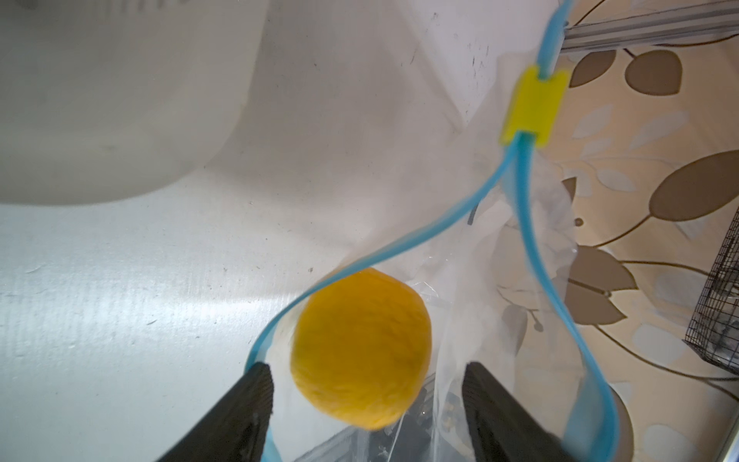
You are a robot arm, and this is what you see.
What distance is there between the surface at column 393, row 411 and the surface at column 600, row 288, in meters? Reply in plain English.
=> The vector from the surface at column 393, row 411 to the surface at column 600, row 288 has a length of 0.602 meters.
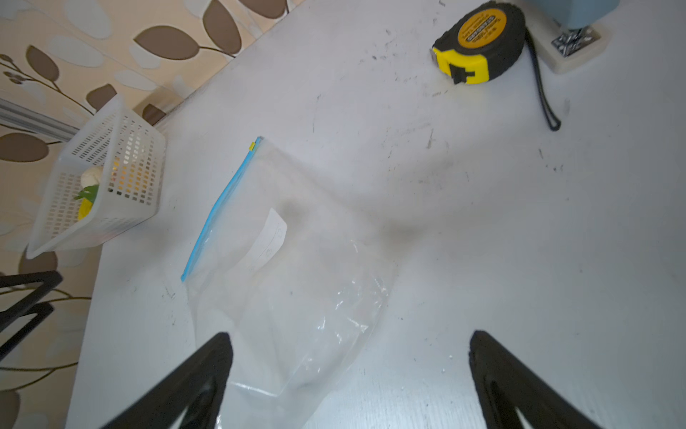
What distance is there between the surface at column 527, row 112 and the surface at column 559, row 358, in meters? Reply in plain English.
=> The vector from the surface at column 527, row 112 to the surface at column 559, row 358 has a length of 0.192 meters.
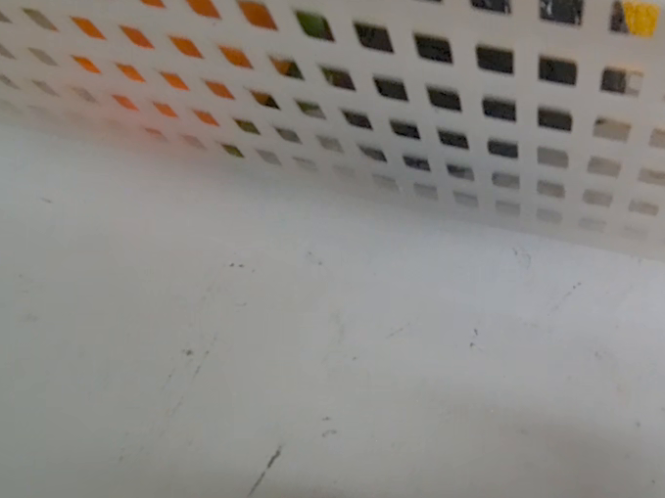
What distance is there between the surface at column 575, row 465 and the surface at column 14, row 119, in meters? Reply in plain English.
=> The vector from the surface at column 575, row 465 to the surface at column 14, row 119 has a length of 0.188 meters.
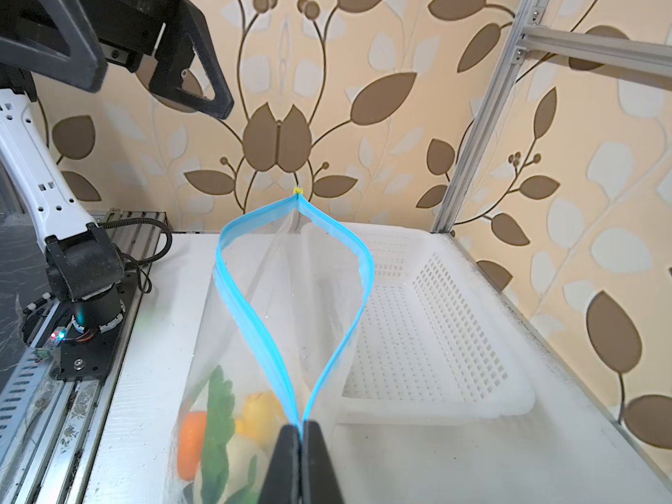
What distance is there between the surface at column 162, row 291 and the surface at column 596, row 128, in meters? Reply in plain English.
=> The vector from the surface at column 162, row 291 to the surface at column 596, row 128 has a length of 0.776 meters.
